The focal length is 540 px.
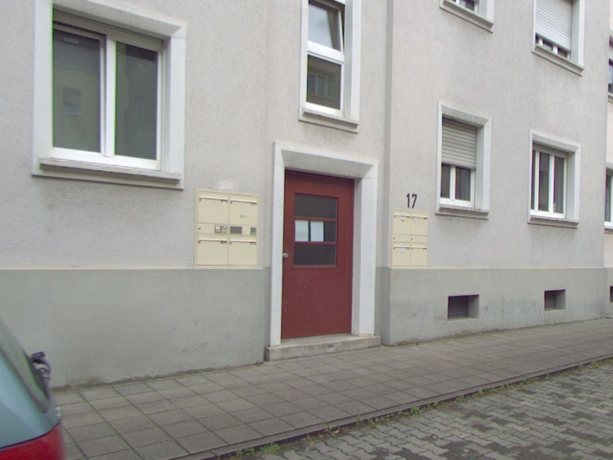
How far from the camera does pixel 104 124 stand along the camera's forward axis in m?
5.66

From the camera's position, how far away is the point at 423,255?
8.04 m

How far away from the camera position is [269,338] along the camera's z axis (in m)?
6.52

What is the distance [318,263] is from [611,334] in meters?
5.23

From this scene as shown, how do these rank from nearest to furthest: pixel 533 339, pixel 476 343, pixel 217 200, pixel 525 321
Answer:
1. pixel 217 200
2. pixel 476 343
3. pixel 533 339
4. pixel 525 321

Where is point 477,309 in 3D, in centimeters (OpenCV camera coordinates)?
(285, 127, 878)

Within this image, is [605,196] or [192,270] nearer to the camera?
[192,270]

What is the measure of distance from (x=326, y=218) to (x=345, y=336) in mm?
2187

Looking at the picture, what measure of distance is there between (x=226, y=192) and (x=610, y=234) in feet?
33.7

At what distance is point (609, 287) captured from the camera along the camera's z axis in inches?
448

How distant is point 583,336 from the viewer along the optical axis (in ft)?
28.3

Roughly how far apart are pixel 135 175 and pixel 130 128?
0.55 metres

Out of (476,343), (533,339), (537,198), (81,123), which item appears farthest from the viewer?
(537,198)

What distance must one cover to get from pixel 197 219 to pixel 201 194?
26 cm

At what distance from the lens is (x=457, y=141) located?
8760mm

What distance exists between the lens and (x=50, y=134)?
527cm

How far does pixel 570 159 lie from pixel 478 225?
3.66 meters

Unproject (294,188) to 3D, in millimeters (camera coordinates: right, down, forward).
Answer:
(-149, -507, 7055)

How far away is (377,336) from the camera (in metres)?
7.44

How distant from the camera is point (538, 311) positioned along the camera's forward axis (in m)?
9.74

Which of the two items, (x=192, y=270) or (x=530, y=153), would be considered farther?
(x=530, y=153)

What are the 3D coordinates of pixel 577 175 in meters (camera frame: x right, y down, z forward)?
(5.63, -1.10, 10.85)

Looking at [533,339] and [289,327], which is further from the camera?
[533,339]
